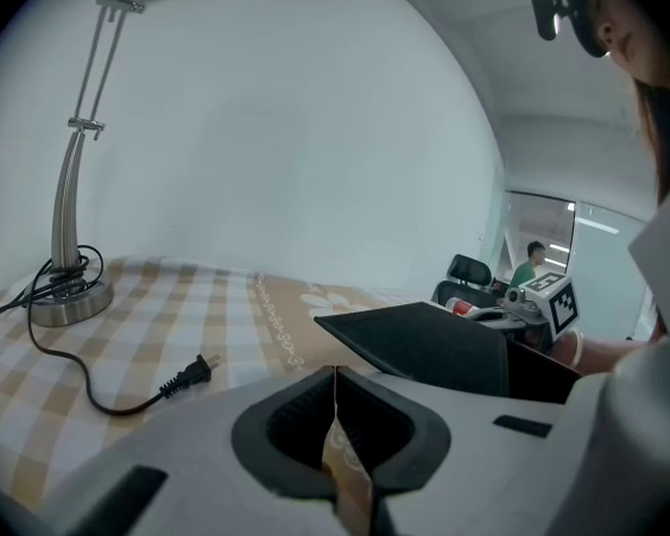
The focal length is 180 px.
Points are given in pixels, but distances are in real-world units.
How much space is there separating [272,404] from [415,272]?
92.9 centimetres

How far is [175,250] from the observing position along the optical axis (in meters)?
0.330

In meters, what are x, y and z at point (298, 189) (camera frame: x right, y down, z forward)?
(-0.096, -0.211, 0.456)

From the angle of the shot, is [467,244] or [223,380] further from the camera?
[467,244]

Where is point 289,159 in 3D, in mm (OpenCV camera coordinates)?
(-117, -281, 420)

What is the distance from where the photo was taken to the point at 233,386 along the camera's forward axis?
134 mm

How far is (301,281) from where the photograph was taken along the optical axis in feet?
1.717

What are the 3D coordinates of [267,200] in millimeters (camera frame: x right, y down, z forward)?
(-168, -172, 422)

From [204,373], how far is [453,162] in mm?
1291

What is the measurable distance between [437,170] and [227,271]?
1.001m

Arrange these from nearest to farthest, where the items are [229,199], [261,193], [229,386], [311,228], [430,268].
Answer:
1. [229,386]
2. [229,199]
3. [261,193]
4. [311,228]
5. [430,268]

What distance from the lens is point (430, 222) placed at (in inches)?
33.20

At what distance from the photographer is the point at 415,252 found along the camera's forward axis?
2.718 feet

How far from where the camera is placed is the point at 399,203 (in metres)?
0.682

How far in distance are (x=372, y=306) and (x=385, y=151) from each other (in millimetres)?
540

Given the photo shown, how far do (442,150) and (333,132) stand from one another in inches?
26.78

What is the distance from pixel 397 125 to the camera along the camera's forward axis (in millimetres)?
572

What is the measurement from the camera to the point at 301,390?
0.240ft

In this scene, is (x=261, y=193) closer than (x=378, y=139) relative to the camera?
Yes

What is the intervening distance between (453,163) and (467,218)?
0.455 m

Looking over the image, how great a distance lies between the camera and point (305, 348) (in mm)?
225

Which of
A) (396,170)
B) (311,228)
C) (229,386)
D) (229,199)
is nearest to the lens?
(229,386)

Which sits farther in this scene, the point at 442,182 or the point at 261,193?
the point at 442,182
